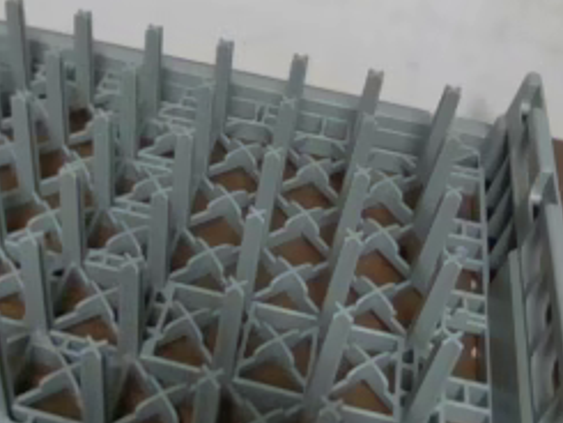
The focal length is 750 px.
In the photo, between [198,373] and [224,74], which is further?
[224,74]

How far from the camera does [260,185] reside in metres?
0.512

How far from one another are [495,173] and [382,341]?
16.4 cm

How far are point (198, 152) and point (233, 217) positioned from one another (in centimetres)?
6.1

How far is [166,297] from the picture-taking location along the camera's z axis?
1.461 ft

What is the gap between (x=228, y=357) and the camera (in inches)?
16.42

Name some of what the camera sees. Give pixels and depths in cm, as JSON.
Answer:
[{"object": "square grey plastic dish rack", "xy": [162, 274], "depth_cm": 45.3}]

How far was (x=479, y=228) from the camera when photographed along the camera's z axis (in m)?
0.523

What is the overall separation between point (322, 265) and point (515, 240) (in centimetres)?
11.8

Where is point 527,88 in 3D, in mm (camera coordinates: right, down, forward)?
(166, -84, 524)

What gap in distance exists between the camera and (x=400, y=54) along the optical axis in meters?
0.620

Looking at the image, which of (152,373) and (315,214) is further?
(315,214)

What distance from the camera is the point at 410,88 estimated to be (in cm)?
63.9

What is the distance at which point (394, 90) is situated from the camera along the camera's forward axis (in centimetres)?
64.3

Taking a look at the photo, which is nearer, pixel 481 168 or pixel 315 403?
pixel 315 403

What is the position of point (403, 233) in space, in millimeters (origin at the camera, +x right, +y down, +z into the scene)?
(81, 14, 516)

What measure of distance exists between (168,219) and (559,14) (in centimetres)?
34.1

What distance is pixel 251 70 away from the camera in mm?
651
